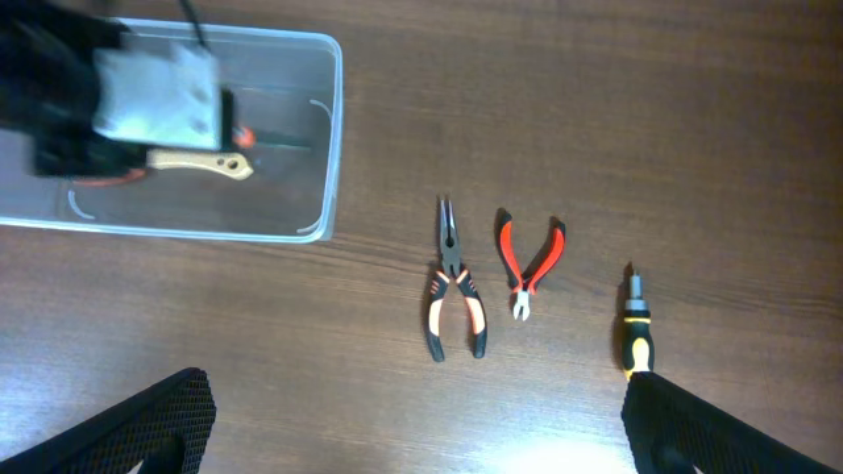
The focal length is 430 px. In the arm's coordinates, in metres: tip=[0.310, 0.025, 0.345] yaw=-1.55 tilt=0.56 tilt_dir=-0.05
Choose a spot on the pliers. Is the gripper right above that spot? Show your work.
Pliers: pixel (455, 270)
Going straight down, the gripper lands at: (403, 314)
Offset right in the picture ≈ 0.052 m
Offset up in the picture ≈ 0.046 m
Picture right, in the arm's axes = (cos(yaw), sin(yaw)) = (cos(-1.55), sin(-1.55)) = (0.021, -1.000)
Picture up, in the arm's axes = (-sin(yaw), cos(yaw)) = (1.000, 0.021)
Move = offset right × picture right + offset up × picture up = 0.052 × (0.021, -1.000) + 0.046 × (1.000, 0.021) = (0.047, -0.051) m
New position = tip + move = (0.310, 0.025) + (0.047, -0.051) = (0.357, -0.026) m
Length of the move = √(0.047² + (-0.051)²) = 0.069 m
Lined up (within 0.02 m)? 0.069 ≥ 0.02, so no
